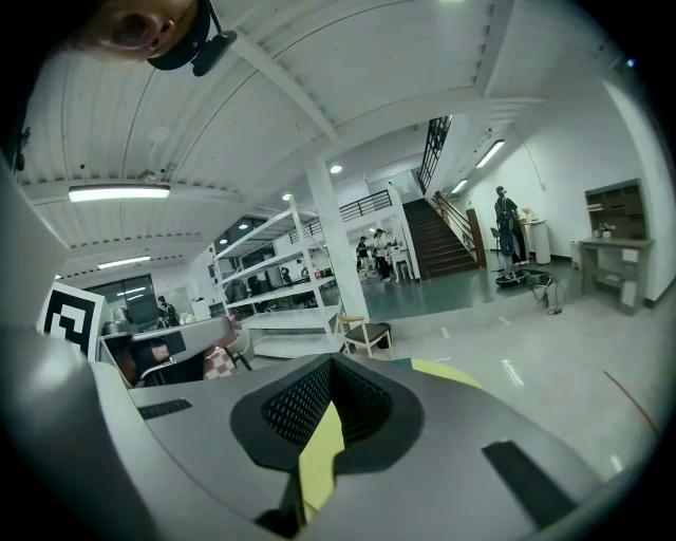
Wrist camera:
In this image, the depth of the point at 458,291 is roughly 201 cm.
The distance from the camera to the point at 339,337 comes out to 199 cm.
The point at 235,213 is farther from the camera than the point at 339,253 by 66 cm.
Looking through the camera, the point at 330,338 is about 166 cm away.
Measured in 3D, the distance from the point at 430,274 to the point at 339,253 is 243 cm.
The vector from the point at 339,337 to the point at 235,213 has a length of 286 cm.
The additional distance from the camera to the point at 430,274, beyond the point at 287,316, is 95 cm.
